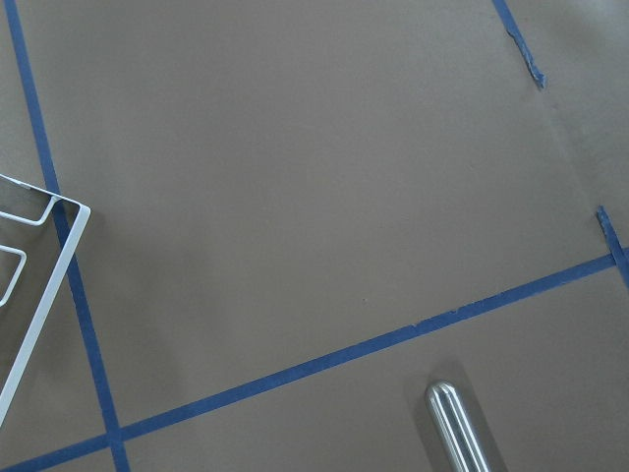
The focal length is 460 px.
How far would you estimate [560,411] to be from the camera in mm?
329

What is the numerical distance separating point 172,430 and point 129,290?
0.11 meters

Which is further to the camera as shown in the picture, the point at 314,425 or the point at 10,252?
the point at 10,252

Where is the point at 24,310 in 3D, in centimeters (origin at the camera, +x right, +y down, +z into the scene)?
(-22.3, 5.5, 34.9)

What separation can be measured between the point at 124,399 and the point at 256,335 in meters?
0.11

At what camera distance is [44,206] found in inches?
14.28

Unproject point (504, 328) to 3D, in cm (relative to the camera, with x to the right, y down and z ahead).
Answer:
(14.1, 6.7, 34.0)

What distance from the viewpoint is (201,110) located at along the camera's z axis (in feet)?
1.24

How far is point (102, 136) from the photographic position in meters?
0.38

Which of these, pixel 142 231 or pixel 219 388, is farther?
pixel 142 231

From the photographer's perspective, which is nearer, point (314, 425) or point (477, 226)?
point (314, 425)

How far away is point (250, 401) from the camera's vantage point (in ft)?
1.10

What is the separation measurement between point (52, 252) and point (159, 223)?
8.6 cm

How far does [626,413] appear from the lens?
0.33 metres

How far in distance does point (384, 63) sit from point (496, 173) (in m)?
0.13

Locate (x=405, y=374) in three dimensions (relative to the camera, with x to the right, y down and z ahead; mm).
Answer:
(66, 99, 336)

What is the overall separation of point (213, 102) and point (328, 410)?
25.9 cm

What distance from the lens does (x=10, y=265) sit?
0.35 meters

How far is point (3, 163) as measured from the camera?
372 mm

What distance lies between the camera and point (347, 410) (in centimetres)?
33.2

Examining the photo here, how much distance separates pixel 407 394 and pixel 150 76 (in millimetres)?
327
